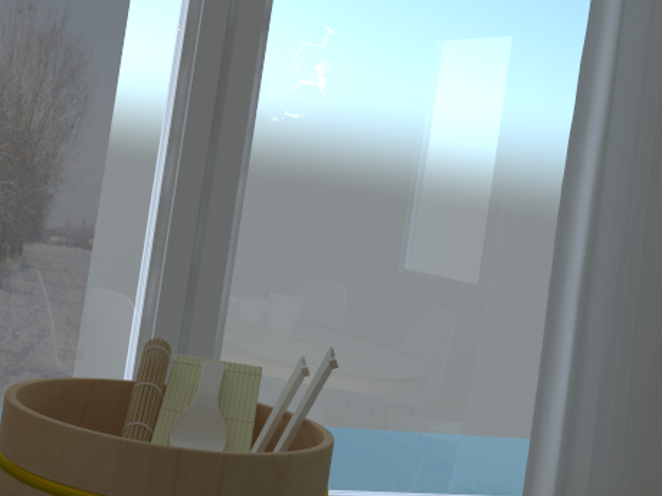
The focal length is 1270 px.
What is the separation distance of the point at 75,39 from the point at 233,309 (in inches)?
28.9

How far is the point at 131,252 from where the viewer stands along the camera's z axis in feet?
9.40

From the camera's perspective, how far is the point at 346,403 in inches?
125

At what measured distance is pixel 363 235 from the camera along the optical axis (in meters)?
3.16

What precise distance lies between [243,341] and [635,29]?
129cm

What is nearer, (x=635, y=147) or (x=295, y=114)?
(x=295, y=114)

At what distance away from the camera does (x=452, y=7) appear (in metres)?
3.21

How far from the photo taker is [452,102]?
3243mm

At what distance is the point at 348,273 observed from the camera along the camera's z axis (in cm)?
315

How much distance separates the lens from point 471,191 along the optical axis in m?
3.30

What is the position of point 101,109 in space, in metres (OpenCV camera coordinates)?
(-0.51, -0.31, 2.79)

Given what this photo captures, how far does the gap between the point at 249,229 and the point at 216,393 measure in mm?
1435

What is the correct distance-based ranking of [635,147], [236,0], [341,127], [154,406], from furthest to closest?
[635,147]
[341,127]
[236,0]
[154,406]

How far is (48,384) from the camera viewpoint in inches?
60.4

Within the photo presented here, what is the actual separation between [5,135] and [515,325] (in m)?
1.45

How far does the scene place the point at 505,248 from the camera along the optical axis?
3.37m

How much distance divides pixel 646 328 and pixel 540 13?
86 cm

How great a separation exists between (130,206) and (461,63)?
3.13 ft

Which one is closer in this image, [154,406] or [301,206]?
[154,406]

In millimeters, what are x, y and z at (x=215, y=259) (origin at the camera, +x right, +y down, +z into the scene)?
(-267, 26, 2931)

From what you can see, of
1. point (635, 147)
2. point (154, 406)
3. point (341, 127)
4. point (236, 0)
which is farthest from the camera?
point (635, 147)

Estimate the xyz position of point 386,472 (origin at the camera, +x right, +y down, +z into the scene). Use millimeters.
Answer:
(135, 555, 3261)
